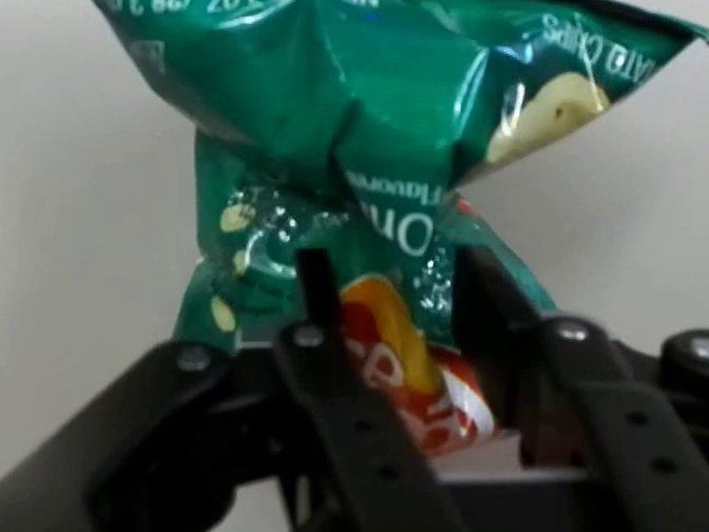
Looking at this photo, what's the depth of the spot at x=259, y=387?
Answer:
12.3cm
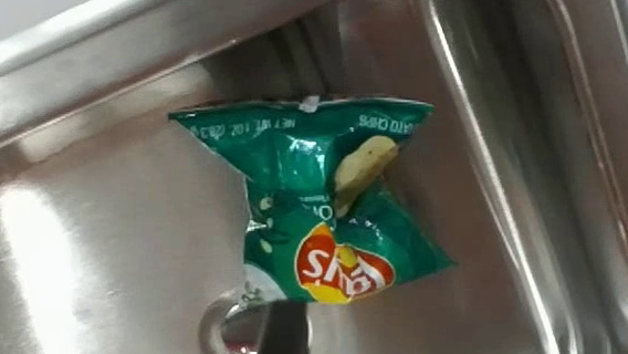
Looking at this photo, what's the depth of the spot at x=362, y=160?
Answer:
36.7cm
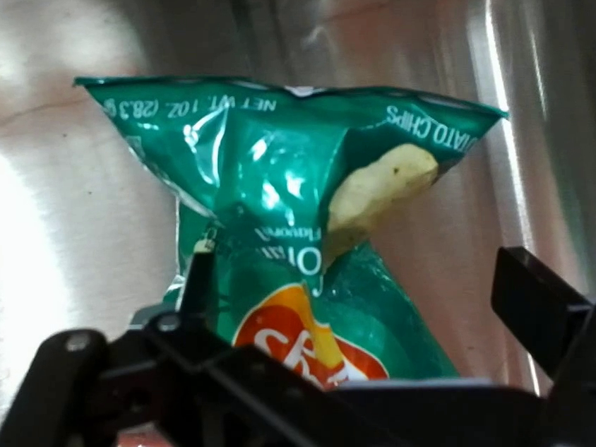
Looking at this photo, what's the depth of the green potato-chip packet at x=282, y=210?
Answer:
13.9cm
